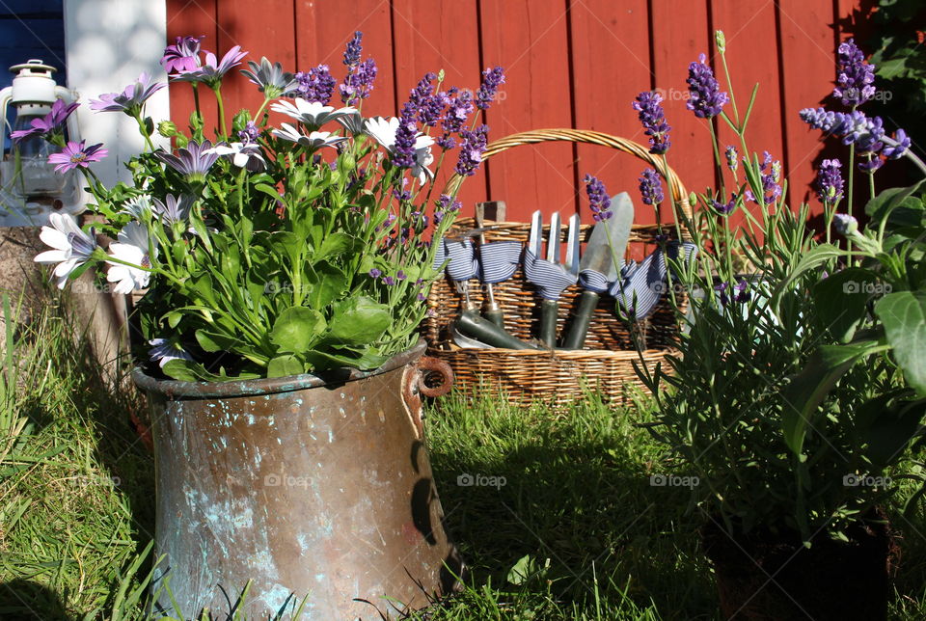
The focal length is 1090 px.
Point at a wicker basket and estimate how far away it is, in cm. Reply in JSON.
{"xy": [524, 312], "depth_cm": 169.2}
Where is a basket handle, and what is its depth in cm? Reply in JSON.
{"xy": [590, 140], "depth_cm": 157.3}
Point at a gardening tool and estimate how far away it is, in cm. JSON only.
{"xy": [599, 265], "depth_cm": 165.2}
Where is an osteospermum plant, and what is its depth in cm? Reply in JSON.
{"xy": [272, 217], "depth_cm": 105.3}
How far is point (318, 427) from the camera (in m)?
1.014
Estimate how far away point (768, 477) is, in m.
0.938
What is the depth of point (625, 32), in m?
1.910
